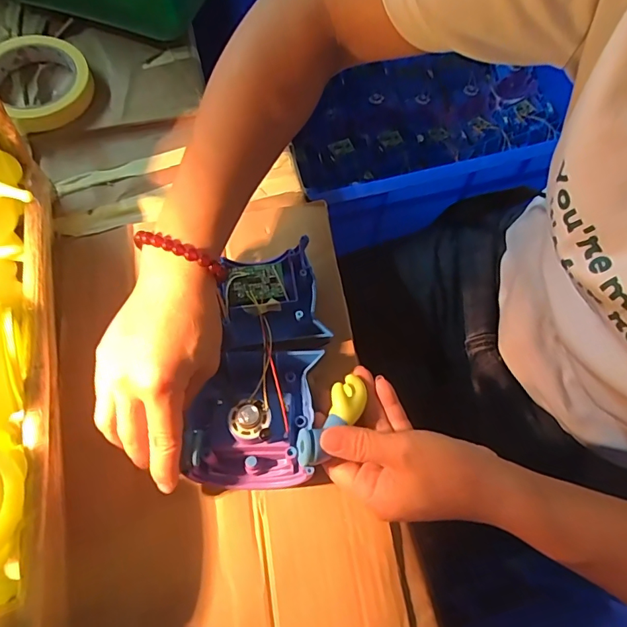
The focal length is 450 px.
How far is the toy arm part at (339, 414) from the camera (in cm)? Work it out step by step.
Edge pixels: (361, 379), (299, 464)
True size ≈ 6.9 cm
Size in pixels = √((361 - 299)² + (464 - 379)²) = 105 px
Distance from the camera = focal length · true size / size in pixels = 450 · 6.9 / 105 = 29.6 cm
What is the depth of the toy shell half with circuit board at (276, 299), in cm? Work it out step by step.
Edge pixels: (304, 235), (304, 342)
True size ≈ 8.1 cm
Size in pixels = 342 - 235 = 107 px
Distance from the camera = focal length · true size / size in pixels = 450 · 8.1 / 107 = 34.1 cm
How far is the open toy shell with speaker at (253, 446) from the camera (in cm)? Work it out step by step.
Edge pixels: (186, 417), (314, 417)
True size ≈ 8.6 cm
Size in pixels = 314 - 186 = 128 px
Distance from the camera = focal length · true size / size in pixels = 450 · 8.6 / 128 = 30.2 cm
